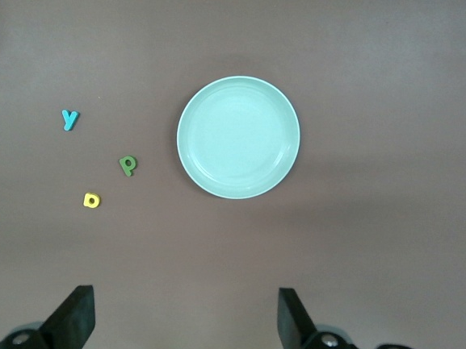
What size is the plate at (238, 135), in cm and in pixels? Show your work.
True size ≈ 19.9 cm
Opposite edges: (238, 76), (238, 198)
Size in pixels = 198 - 76 = 122 px
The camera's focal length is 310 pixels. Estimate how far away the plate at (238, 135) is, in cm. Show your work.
Depth = focal length · true size / size in pixels = 310 · 19.9 / 122 = 50.6 cm
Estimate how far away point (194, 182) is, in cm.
54.4
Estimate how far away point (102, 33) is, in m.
0.479
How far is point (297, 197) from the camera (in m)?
0.557
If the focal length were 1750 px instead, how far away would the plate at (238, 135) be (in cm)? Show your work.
Depth = focal length · true size / size in pixels = 1750 · 19.9 / 122 = 285.5 cm
